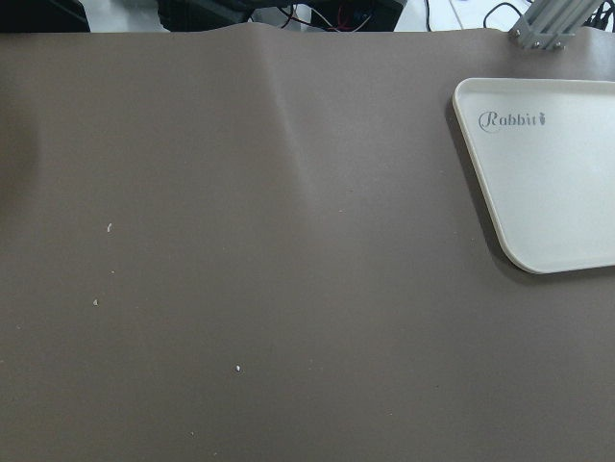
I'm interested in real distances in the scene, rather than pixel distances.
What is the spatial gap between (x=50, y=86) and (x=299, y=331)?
30.1 cm

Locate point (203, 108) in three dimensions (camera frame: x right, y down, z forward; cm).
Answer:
(-9.6, -11.5, 41.0)

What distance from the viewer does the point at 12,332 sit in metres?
0.306

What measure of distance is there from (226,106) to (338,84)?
0.118 metres

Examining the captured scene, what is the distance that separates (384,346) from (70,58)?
1.228 feet

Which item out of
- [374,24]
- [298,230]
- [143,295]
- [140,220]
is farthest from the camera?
[374,24]

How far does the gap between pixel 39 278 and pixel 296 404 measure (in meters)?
0.207

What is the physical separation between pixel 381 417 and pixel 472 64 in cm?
39.2

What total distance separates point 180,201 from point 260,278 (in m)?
0.093

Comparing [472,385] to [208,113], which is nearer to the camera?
[472,385]

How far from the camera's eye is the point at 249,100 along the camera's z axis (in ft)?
1.390

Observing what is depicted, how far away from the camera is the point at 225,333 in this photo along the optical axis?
1.098 feet

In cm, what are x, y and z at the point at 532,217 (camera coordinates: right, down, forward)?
(21.9, -1.6, 43.5)

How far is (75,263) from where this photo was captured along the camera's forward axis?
1.092ft

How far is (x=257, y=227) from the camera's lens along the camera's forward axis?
1.226 ft

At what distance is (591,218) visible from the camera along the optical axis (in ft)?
1.476

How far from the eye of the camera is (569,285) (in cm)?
41.4

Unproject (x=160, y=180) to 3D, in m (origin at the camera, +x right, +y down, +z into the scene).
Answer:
(-0.123, -0.044, 0.373)

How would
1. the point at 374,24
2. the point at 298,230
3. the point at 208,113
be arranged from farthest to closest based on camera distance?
the point at 374,24, the point at 208,113, the point at 298,230

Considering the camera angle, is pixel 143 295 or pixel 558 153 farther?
pixel 558 153

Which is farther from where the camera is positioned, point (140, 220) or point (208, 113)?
point (208, 113)

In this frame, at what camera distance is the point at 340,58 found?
468mm

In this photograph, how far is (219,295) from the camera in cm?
34.5
